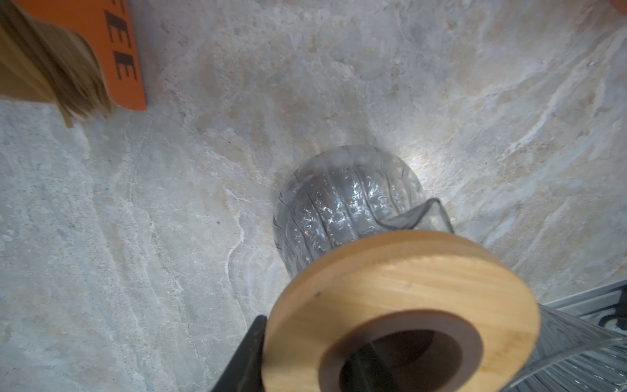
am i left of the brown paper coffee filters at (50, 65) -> no
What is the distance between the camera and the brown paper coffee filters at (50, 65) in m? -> 0.086 m
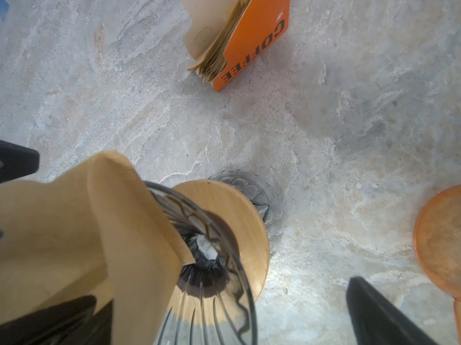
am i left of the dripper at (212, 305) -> no
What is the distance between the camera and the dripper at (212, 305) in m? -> 0.150 m
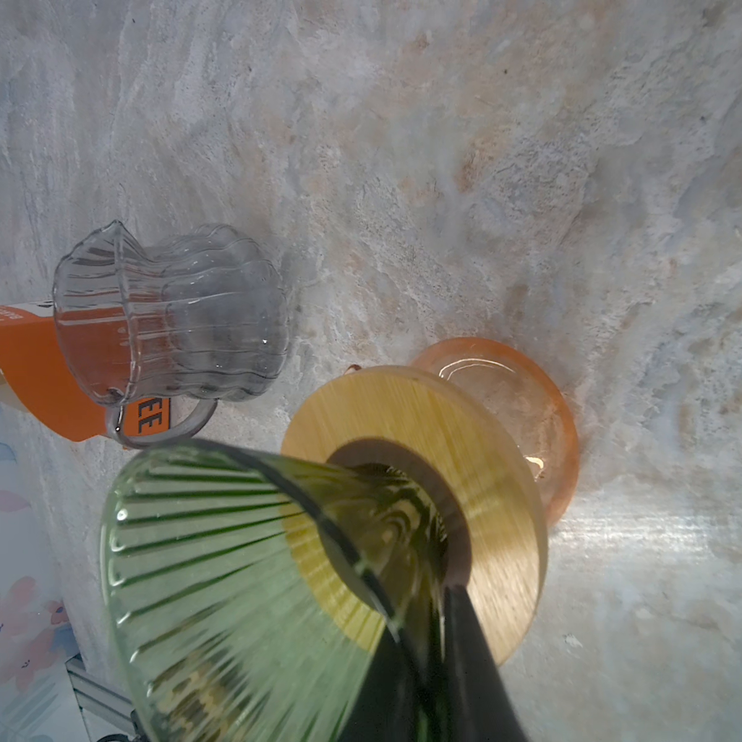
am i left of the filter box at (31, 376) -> no
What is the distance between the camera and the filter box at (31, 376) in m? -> 0.259 m
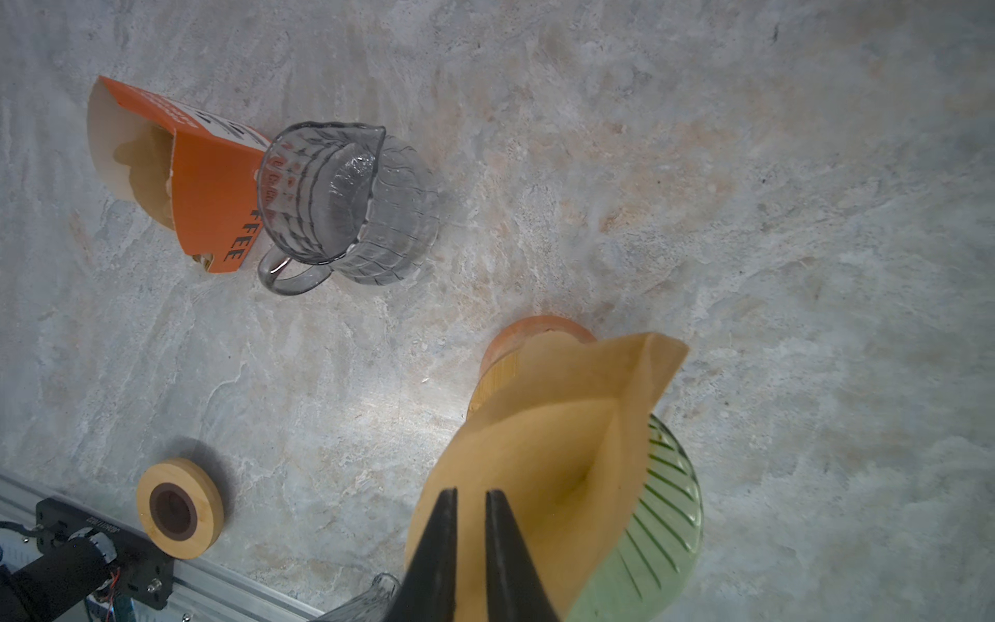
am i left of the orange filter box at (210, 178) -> no
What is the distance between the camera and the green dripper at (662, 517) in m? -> 0.133 m
